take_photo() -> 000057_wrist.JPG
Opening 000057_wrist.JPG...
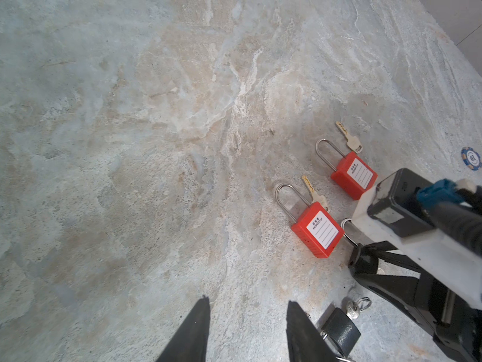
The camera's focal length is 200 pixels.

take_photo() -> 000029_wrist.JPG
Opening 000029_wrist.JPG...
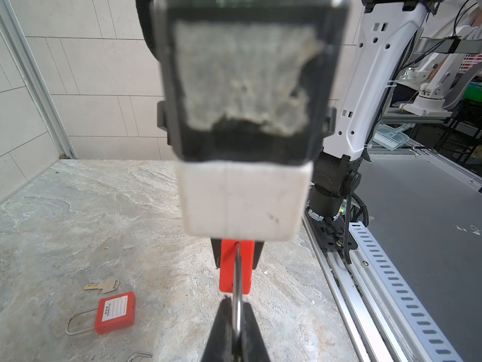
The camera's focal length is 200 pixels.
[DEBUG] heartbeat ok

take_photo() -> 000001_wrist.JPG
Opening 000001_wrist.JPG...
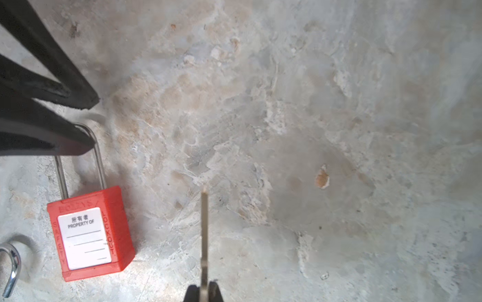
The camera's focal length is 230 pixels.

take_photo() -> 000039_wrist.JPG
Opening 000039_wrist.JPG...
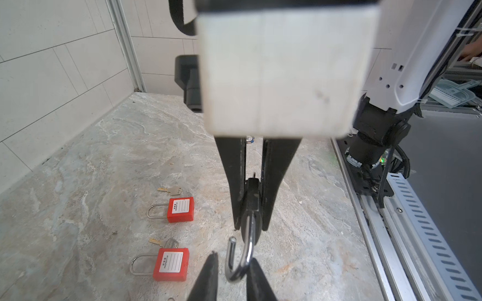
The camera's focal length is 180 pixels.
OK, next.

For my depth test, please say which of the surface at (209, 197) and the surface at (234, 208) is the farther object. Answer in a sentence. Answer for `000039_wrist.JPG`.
Comparing the surface at (234, 208) and the surface at (209, 197), the more distant object is the surface at (209, 197).
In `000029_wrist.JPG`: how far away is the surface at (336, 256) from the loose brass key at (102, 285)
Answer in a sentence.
The distance of the loose brass key at (102, 285) from the surface at (336, 256) is about 41.7 cm.
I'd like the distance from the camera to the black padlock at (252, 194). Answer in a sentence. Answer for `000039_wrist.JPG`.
The black padlock at (252, 194) is at a depth of 12.1 cm.
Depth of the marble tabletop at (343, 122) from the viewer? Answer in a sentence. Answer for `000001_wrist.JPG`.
The marble tabletop at (343, 122) has a depth from the camera of 14.8 cm.
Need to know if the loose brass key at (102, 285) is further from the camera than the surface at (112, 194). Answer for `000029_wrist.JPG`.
Nope.
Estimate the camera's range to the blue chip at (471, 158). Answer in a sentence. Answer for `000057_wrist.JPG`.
The range from the camera to the blue chip at (471, 158) is 33.6 cm.
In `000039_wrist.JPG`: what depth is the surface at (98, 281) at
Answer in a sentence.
Seen from the camera, the surface at (98, 281) lies at a depth of 25.6 cm.
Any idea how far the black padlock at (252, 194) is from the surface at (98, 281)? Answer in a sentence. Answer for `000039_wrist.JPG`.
The direct distance between the black padlock at (252, 194) and the surface at (98, 281) works out to 30.3 cm.
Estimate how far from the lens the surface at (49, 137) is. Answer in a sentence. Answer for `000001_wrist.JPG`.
The surface at (49, 137) lies at roughly 8.4 cm from the camera.
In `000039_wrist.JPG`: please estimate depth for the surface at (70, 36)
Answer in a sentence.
The photo places the surface at (70, 36) at a depth of 48.7 cm.
